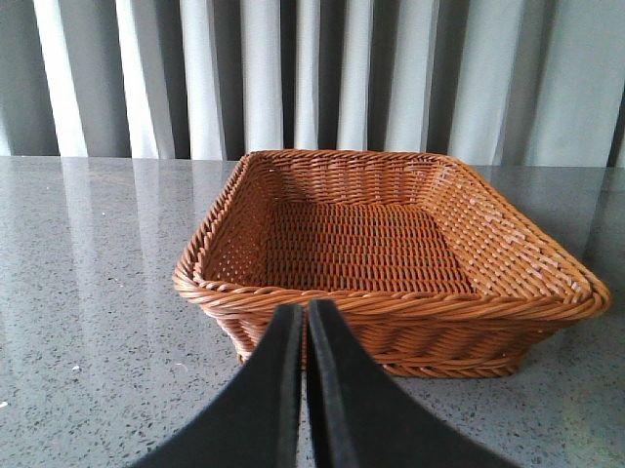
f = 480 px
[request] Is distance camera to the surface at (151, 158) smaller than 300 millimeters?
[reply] no
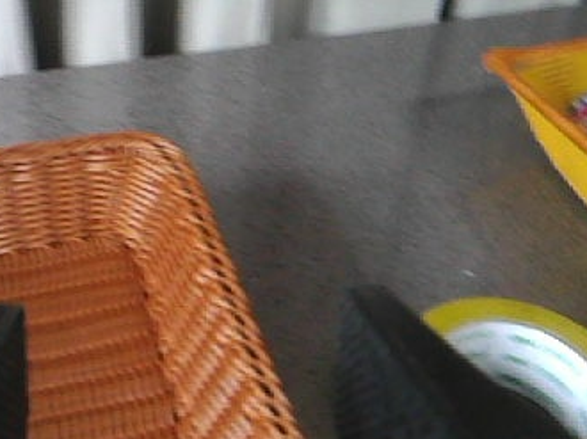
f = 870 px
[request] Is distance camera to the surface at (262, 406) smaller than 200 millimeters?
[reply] no
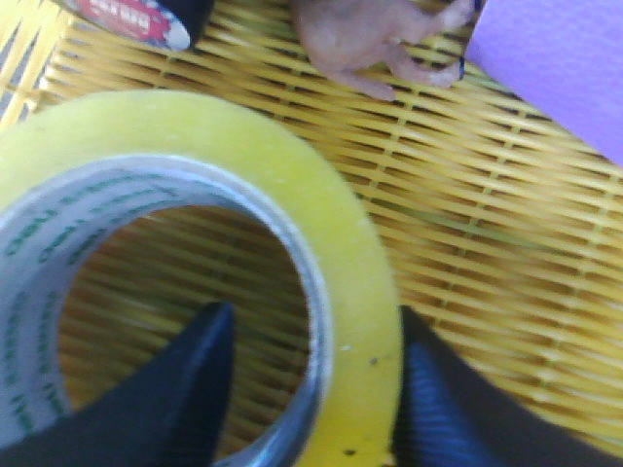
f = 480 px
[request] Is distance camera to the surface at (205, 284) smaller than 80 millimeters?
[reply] no
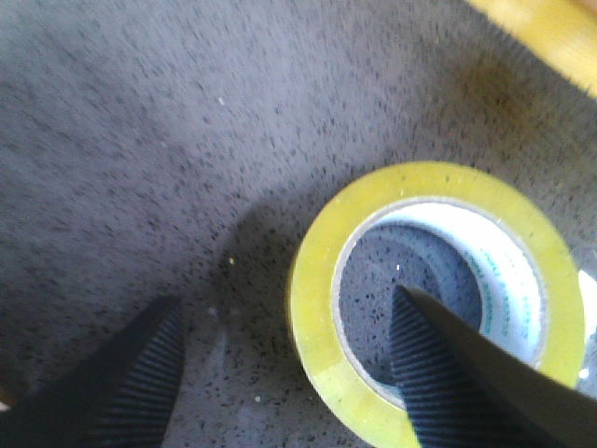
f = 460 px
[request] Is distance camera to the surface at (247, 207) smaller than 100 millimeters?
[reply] no
